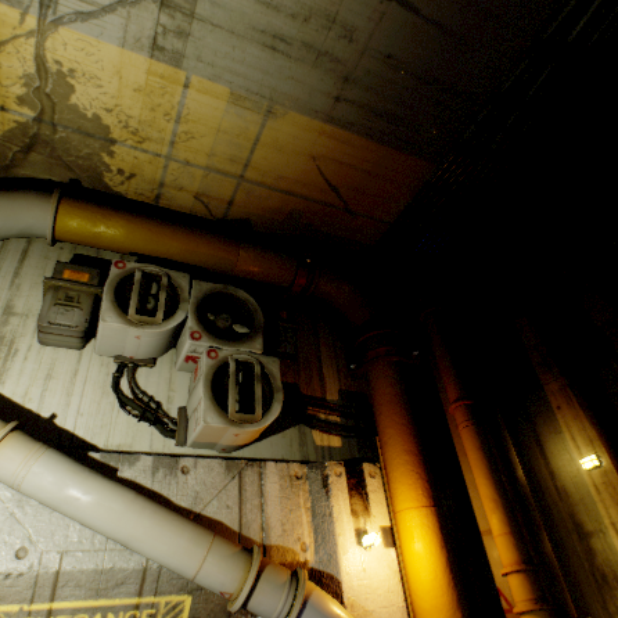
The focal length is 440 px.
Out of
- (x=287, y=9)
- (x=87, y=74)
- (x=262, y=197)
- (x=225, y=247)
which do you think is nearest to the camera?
(x=287, y=9)

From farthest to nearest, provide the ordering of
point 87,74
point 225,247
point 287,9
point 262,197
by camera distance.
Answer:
1. point 262,197
2. point 225,247
3. point 87,74
4. point 287,9

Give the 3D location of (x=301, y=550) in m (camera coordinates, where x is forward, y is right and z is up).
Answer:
(4.03, -0.08, -2.16)

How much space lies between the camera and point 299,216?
595 cm

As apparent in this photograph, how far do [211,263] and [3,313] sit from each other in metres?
2.16

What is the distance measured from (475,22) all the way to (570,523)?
5329 mm

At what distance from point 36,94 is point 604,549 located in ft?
24.2

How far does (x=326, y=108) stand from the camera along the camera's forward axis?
4722mm

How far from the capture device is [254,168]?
525 cm

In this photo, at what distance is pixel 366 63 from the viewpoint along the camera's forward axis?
14.3ft

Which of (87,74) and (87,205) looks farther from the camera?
(87,205)

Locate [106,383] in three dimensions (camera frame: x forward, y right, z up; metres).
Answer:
(4.38, -2.03, -0.74)

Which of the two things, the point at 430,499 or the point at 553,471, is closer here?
the point at 430,499

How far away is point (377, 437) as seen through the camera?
546 cm

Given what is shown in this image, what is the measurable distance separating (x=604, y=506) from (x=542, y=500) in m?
0.73

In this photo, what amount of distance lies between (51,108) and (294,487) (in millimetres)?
4517

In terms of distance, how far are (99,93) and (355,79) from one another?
102 inches

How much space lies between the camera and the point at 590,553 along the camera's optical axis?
4.85 metres

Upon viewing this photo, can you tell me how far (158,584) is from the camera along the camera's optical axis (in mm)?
3512

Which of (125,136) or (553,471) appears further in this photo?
(553,471)

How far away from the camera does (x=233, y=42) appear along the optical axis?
4.07 m

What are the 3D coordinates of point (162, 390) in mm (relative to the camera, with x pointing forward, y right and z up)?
(4602, -1534, -840)

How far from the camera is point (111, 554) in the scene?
3.39 m
